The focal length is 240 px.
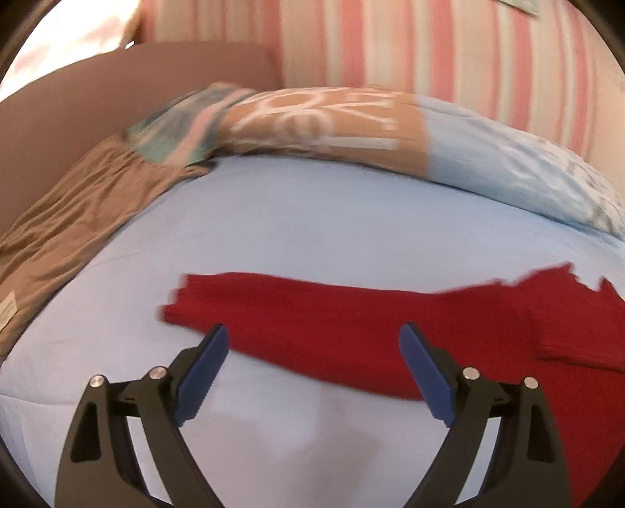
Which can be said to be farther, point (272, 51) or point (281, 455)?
point (272, 51)

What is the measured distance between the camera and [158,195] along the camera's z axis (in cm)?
46.2

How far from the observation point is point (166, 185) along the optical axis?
482 mm

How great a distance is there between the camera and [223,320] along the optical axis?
20.7 centimetres

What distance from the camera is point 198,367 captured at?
0.08m

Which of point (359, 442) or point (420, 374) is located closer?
point (420, 374)

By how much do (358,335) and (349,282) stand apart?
0.246ft

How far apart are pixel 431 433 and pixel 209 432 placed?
0.549 ft

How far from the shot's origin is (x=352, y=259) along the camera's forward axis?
0.29m

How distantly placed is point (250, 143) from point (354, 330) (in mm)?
605

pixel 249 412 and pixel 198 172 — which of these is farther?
pixel 198 172

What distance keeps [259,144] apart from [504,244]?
62.8cm

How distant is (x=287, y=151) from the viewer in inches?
23.97

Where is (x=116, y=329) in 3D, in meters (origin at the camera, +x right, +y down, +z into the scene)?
(-0.223, 0.083, 0.197)

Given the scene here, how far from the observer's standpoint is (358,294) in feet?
0.77

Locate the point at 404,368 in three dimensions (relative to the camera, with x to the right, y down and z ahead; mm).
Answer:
(73, 89, 166)

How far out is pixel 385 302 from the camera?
0.22m
